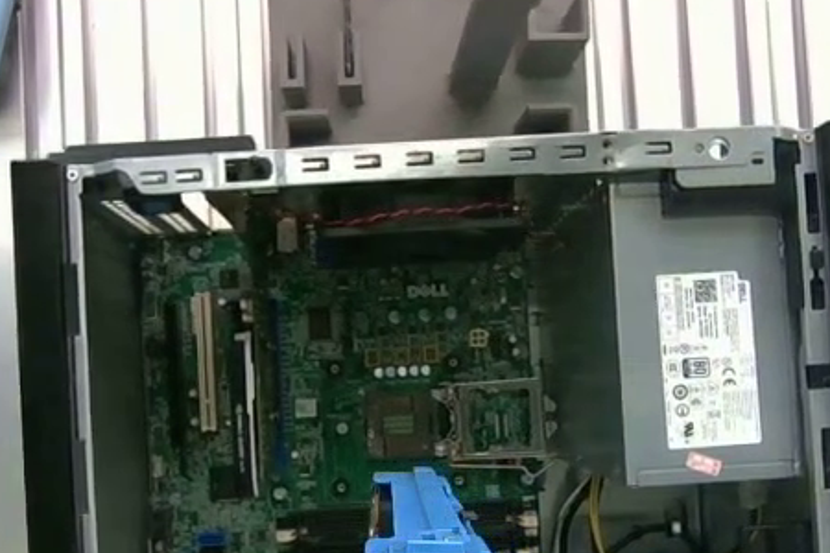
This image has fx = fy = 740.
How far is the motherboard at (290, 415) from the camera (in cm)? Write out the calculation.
True span ≈ 24.6 cm
Edge pixels: (148, 422), (546, 405)
Span in the image = √((546 - 148)² + (422 - 405)²) = 398 px
Depth = focal length · true span / span in the image = 740 · 24.6 / 398 = 45.7 cm
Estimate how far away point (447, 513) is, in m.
0.18
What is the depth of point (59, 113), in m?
0.48
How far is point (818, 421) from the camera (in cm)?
31.6
